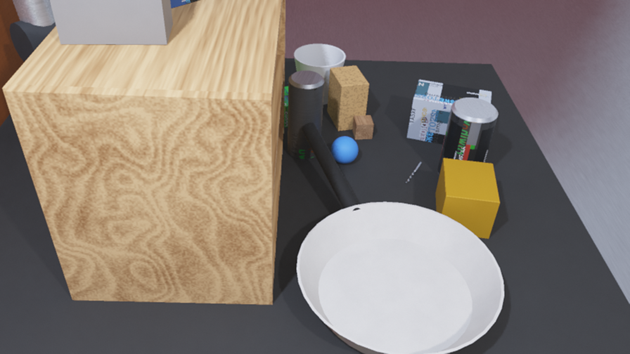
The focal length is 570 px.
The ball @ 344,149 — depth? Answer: The depth at the ball @ 344,149 is 0.876 m.
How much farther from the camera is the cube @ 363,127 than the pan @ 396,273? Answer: The depth gap between the pan @ 396,273 and the farther cube @ 363,127 is 0.228 m.
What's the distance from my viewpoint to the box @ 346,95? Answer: Looking through the camera, the box @ 346,95 is about 0.938 m away.
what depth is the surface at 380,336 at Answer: The depth at the surface at 380,336 is 0.644 m.
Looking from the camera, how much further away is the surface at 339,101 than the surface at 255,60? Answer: Behind the surface at 255,60, at a greater camera distance, sits the surface at 339,101, by 0.380 m.
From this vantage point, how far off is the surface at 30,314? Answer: In this image, the depth of the surface at 30,314 is roughly 0.652 m.
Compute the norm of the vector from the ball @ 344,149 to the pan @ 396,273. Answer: Measured in 3D, the distance from the ball @ 344,149 to the pan @ 396,273 is 0.233 m.
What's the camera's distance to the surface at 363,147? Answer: From where the picture was taken, the surface at 363,147 is about 0.942 m away.
